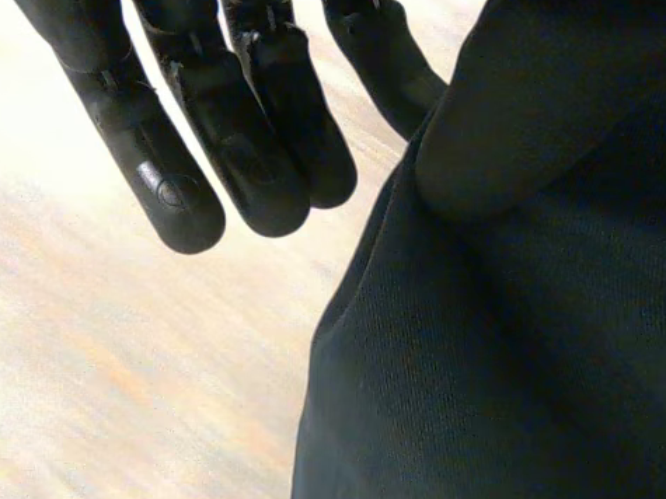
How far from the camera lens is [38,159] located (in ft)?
2.128

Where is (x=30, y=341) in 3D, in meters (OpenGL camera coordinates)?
(-0.328, -0.099, -0.594)

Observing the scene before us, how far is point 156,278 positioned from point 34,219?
174 millimetres

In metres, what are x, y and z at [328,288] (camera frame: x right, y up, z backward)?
(-0.004, -0.039, -0.556)

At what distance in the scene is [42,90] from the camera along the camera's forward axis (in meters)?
0.672

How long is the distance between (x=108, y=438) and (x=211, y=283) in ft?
0.603

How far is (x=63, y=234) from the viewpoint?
62.0 centimetres

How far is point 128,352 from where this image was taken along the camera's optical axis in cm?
57.4

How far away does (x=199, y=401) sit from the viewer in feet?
1.799

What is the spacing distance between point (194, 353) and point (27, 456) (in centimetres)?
20.2

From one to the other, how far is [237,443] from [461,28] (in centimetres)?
49.7

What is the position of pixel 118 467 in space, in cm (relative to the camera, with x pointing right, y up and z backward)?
(-21.2, -21.6, -54.5)

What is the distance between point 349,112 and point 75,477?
1.548 feet

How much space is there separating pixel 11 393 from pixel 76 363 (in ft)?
0.254

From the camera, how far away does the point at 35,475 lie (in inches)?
21.90

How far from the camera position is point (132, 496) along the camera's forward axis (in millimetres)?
535

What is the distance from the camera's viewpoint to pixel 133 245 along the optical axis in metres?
0.603

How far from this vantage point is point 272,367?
1.788 feet
